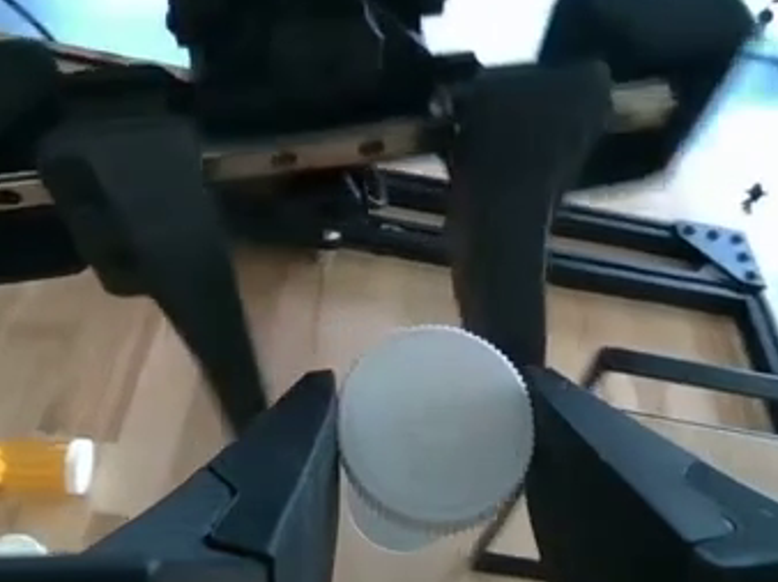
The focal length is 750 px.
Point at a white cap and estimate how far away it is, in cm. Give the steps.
Pixel: (433, 431)
Opposite edges: (419, 328), (453, 532)
Apparent span = sqrt((453 - 419)^2 + (532 - 328)^2) = 207 px
Real span: about 2.6 cm
Depth = focal length * real span / apparent span = 750 * 2.6 / 207 = 9.4 cm
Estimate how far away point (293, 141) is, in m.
0.16
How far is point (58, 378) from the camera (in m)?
0.42
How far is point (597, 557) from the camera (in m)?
0.07
